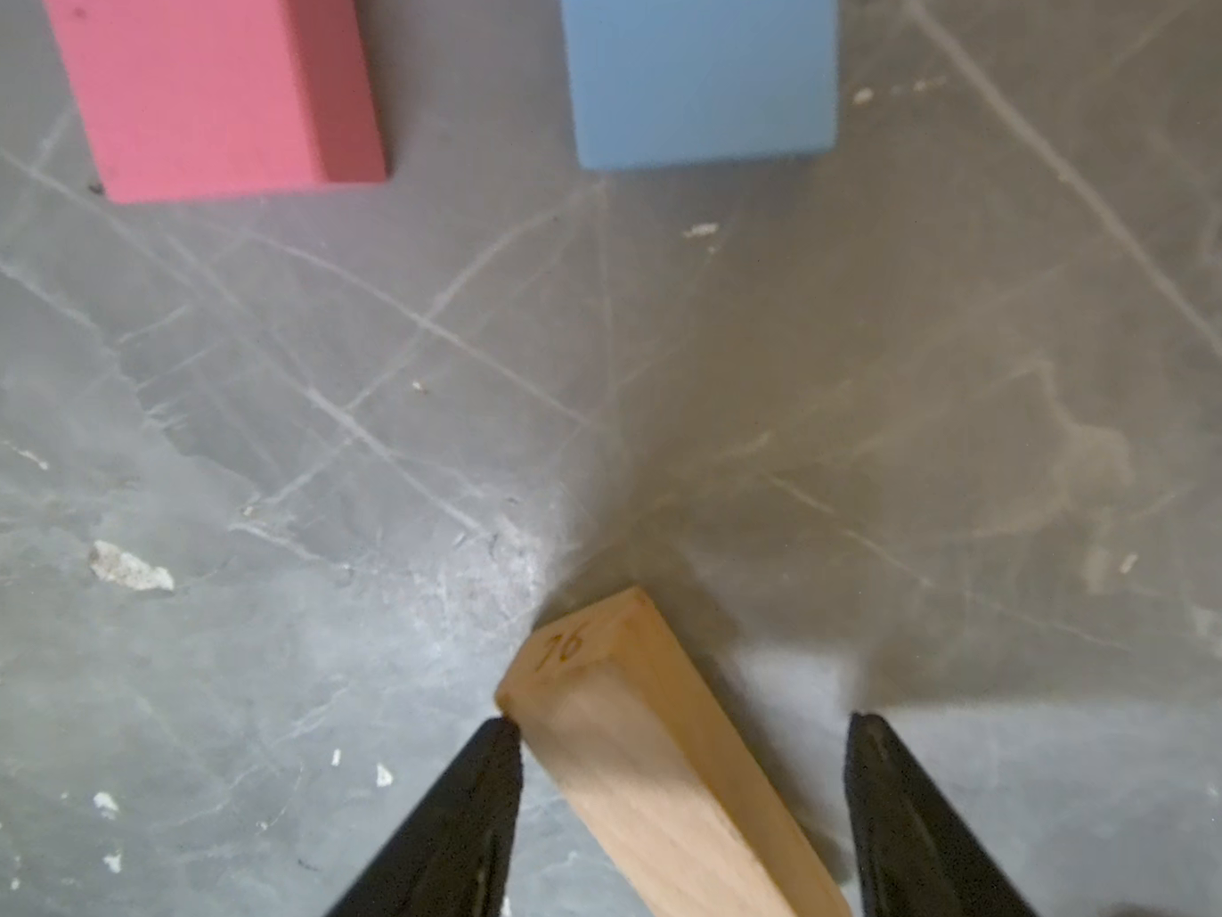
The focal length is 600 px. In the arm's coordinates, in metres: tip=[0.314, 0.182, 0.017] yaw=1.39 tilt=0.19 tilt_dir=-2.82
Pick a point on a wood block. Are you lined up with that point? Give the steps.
Wood block: pixel (604, 693)
Spot straight below the gripper: (676, 748)
Offset right in the image ≈ -0.010 m
Offset up in the image ≈ 0.014 m
Image right, in the arm's axes = (cos(yaw), sin(yaw)) = (cos(1.39), sin(1.39)) = (0.180, 0.984)
Image up, in the arm's axes = (-sin(yaw), cos(yaw)) = (-0.984, 0.180)
Move = offset right · image right + offset up · image up = -0.010 · (0.180, 0.984) + 0.014 · (-0.984, 0.180) = (-0.016, -0.007) m
Goal = tip + move = (0.314, 0.182) + (-0.016, -0.007) = (0.298, 0.175) m
Length of the move = √((-0.016)² + (-0.007)²) = 0.017 m
Lined up (within 0.02 m)? 0.017 < 0.02, so yes
